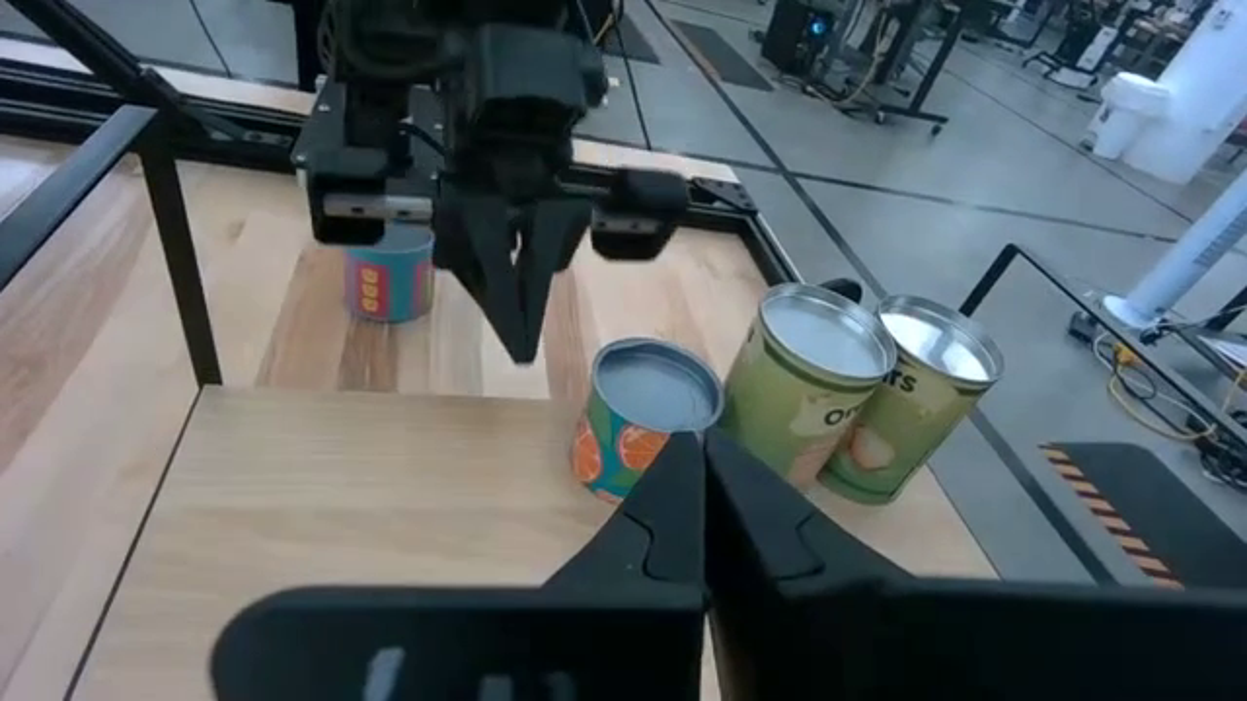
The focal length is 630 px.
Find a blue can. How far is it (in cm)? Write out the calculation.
Location: (386, 265)
Opposite edges: (345, 272), (433, 272)
Size in pixels = 433 - 345 = 88 px
True size ≈ 5.5 cm
Distance from the camera = focal length * true size / size in pixels = 630 * 5.5 / 88 = 39.4 cm
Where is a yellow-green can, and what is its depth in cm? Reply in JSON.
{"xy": [949, 361], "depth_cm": 31.3}
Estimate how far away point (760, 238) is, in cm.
65.7
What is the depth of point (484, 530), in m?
0.290
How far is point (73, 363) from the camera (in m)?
0.344
